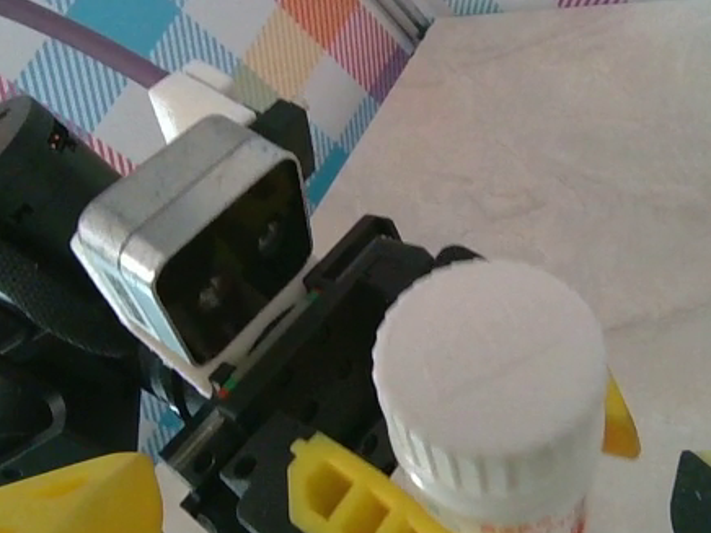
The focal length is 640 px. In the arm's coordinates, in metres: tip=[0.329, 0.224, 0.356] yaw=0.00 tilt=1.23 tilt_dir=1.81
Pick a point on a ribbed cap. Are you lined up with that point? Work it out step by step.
Ribbed cap: at (490, 369)
Where the gripper would land if lowered vertically: (506, 529)
Gap right in the picture ≈ 0.008 m, after correcting for the viewing angle (in raw pixels, the point is left of the landing spot)
Gap up in the picture ≈ 0.021 m
Picture right, in the arm's axes = (cos(yaw), sin(yaw)) = (cos(0.00), sin(0.00)) = (1.000, 0.000)
Picture up, in the arm's axes = (-sin(yaw), cos(yaw)) = (0.000, 1.000)
Move = gap right × picture right + gap up × picture up = 0.008 × (1.000, 0.000) + 0.021 × (0.000, 1.000) = (0.008, 0.021) m
Target = tip + move = (0.329, 0.224) + (0.008, 0.021) = (0.337, 0.245) m
Length of the move = √(0.008² + 0.021²) = 0.022 m
Lined up (within 0.02 m)? 0.022 ≥ 0.02, so no
